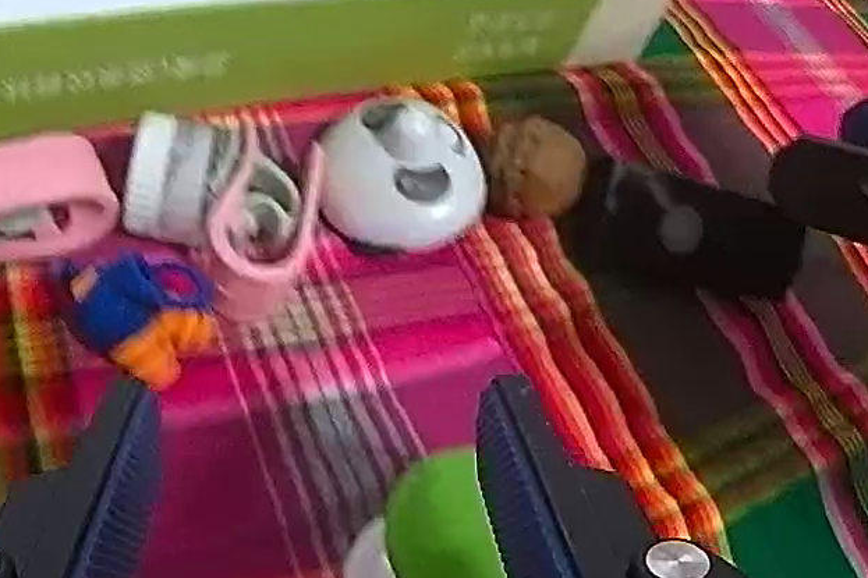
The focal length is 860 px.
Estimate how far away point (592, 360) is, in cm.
19.4
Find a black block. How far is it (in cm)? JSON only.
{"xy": [695, 230], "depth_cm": 20.6}
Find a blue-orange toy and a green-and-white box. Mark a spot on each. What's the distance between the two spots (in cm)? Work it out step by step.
Blue-orange toy: pixel (138, 300), depth ≈ 15.9 cm
Green-and-white box: pixel (250, 70), depth ≈ 21.3 cm
Difference in the image plane ≈ 5.3 cm
Depth difference = 21.3 − 15.9 = 5.4 cm
Distance = √(difference in the image plane² + depth difference²) = √(5.3² + 5.4²) = 7.6 cm
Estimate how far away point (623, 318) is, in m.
0.205
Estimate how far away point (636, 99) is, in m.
0.269
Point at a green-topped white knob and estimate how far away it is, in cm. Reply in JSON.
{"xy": [438, 571], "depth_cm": 11.9}
